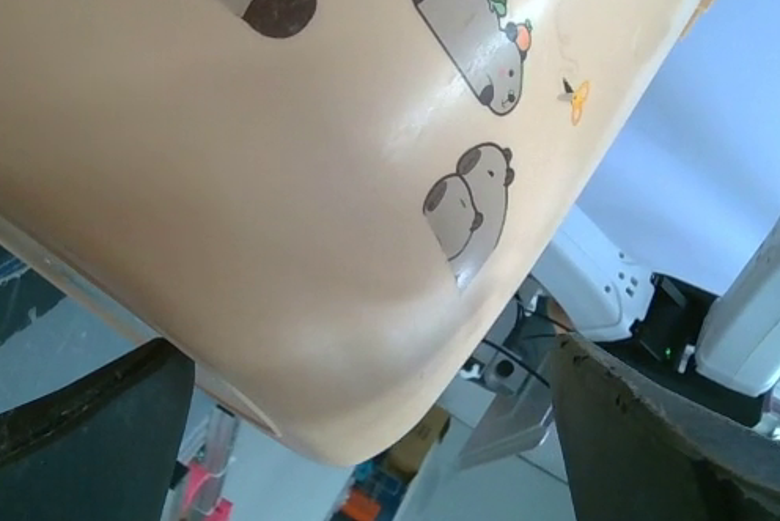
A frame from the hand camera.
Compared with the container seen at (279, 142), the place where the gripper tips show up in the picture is lower.
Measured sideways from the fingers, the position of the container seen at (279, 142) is 1.5 centimeters to the left.
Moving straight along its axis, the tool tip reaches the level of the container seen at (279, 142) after 1.5 centimeters.
